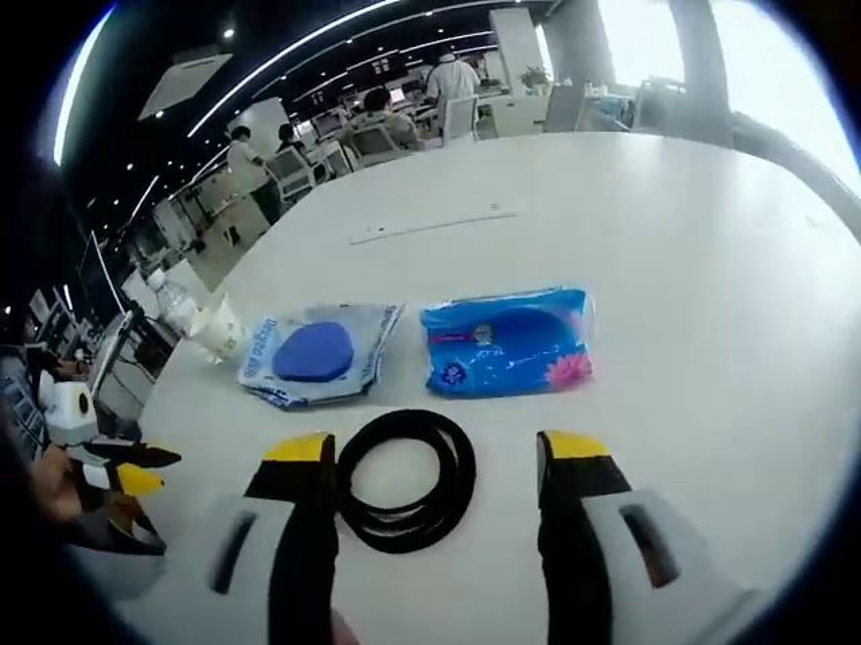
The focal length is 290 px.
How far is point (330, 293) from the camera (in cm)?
38.0
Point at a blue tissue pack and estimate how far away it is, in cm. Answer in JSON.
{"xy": [509, 341], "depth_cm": 21.8}
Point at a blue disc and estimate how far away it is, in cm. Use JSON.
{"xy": [316, 352], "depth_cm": 27.7}
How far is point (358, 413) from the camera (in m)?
0.23
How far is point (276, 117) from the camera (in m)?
3.47
